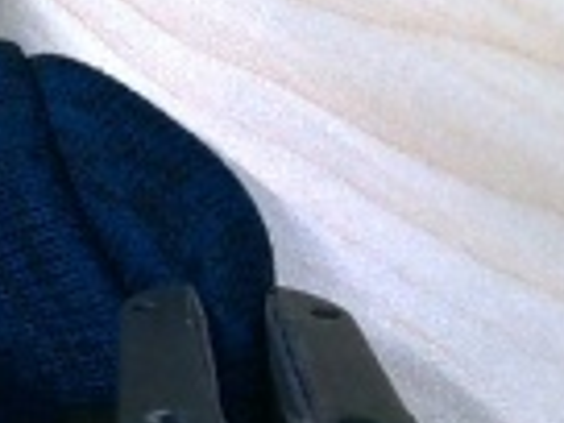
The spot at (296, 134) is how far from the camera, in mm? 135 mm.
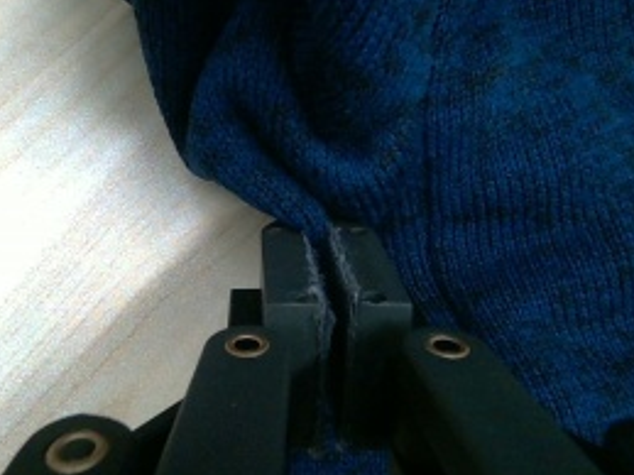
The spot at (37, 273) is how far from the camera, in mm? 104 mm.
